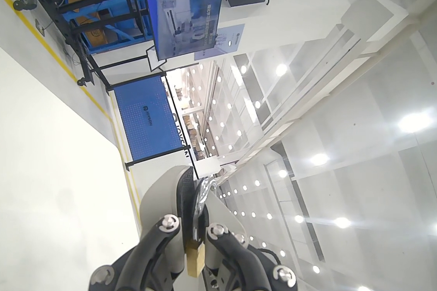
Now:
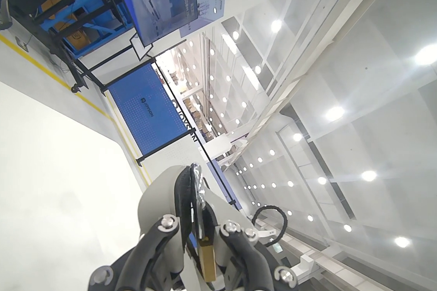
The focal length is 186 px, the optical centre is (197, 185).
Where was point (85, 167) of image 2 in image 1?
[85, 167]
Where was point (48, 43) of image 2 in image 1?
[66, 32]
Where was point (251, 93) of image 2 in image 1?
[248, 124]
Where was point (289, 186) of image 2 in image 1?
[268, 218]
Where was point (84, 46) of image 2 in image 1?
[100, 45]
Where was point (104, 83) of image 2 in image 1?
[111, 84]
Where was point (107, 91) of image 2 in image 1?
[112, 91]
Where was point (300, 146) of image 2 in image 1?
[284, 182]
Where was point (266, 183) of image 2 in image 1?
[246, 211]
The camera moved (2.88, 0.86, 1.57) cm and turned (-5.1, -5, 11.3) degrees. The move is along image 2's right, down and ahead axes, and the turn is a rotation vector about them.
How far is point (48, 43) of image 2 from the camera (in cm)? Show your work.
Same point in image 1: (66, 32)
Lens distortion: too large to triangulate
Depth by eye ≈ 176.2 cm
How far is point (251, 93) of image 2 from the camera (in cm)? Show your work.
Same point in image 1: (248, 124)
Lens distortion: small
Corrected for the turn = (248, 124) rotated by (5.1, 5, -11.3) degrees = (252, 92)
Parallax in x = 252 - 251 = 1 px, too small to triangulate
Depth by eye ≈ 625.3 cm
